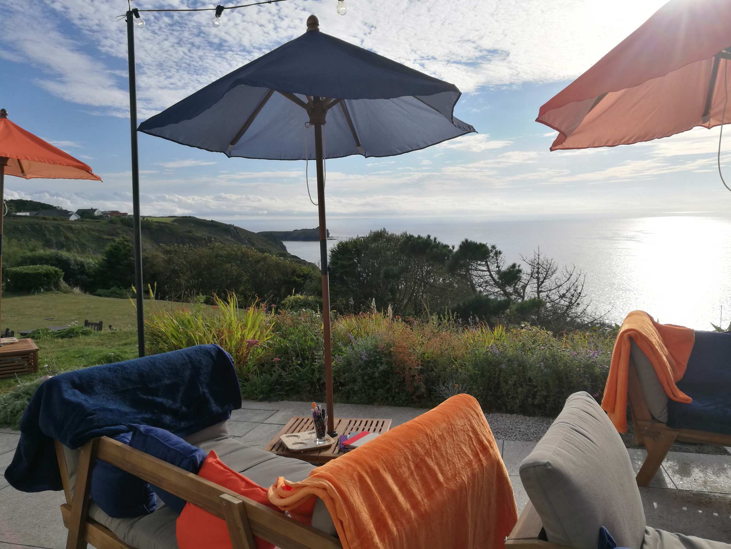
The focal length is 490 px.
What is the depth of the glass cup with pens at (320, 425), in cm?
252.7
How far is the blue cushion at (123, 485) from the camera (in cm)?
181.8
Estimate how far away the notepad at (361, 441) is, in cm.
253.7
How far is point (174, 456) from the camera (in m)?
1.596
